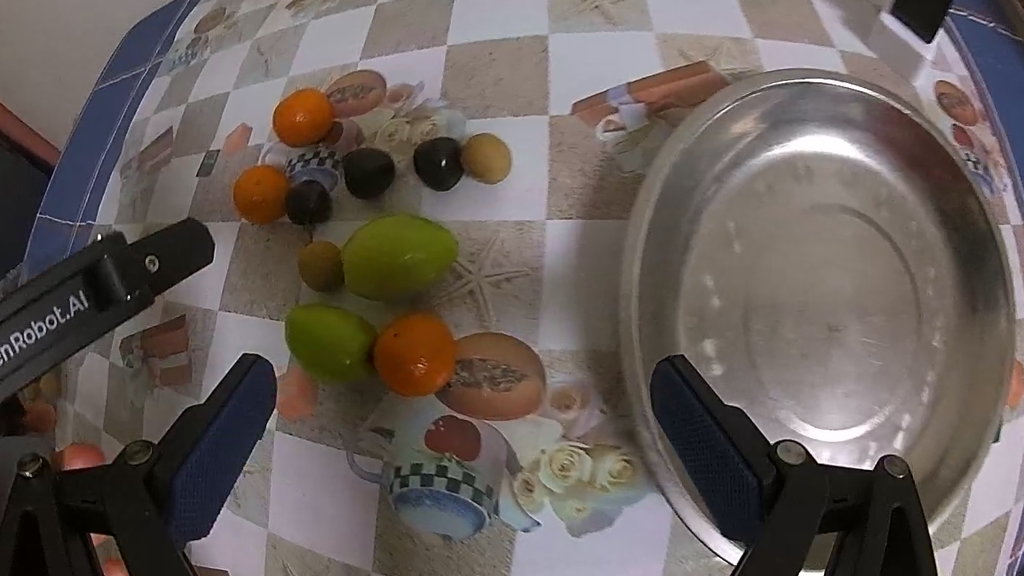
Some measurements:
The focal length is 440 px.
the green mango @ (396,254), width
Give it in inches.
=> Roughly 2.0in.
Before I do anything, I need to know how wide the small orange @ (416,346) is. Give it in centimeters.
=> Roughly 3.5cm.
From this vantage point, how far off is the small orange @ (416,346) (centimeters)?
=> Roughly 17.7cm.
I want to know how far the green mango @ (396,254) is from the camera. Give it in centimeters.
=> Roughly 19.3cm.
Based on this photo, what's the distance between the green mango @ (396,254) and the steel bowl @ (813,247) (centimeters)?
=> Roughly 20.0cm.
